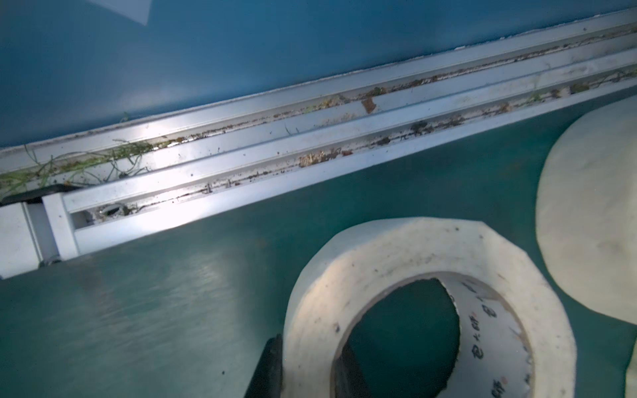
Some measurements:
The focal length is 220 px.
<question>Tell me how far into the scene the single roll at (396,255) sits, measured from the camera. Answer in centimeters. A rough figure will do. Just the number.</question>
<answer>8</answer>
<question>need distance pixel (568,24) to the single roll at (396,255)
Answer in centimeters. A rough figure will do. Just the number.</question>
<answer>21</answer>
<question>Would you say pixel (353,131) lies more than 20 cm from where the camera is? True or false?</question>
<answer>false</answer>
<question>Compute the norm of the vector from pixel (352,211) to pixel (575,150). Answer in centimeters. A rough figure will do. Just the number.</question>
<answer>13</answer>
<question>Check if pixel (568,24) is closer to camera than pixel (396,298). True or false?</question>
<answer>false</answer>
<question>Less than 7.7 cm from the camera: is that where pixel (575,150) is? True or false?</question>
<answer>false</answer>
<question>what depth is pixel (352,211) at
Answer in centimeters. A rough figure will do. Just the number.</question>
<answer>12</answer>
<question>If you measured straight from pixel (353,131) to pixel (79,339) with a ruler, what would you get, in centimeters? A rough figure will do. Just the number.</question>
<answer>17</answer>
